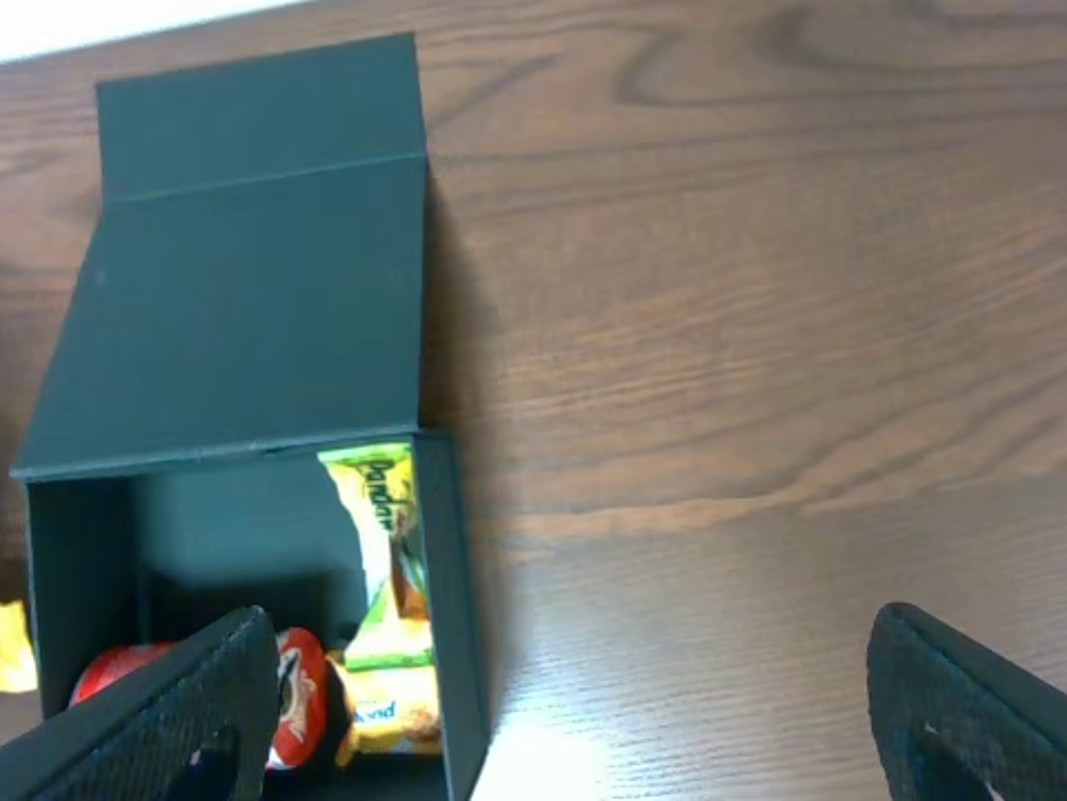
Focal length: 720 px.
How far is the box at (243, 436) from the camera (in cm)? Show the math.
Actual size: about 19.7 cm
Edges: (19, 461), (417, 418)
Apparent size = sqrt((417 - 19)^2 + (461 - 418)^2) = 400 px
Depth = focal length * actual size / apparent size = 720 * 19.7 / 400 = 35.5 cm
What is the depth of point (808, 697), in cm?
39.4
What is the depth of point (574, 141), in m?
0.422
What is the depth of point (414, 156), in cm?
42.6
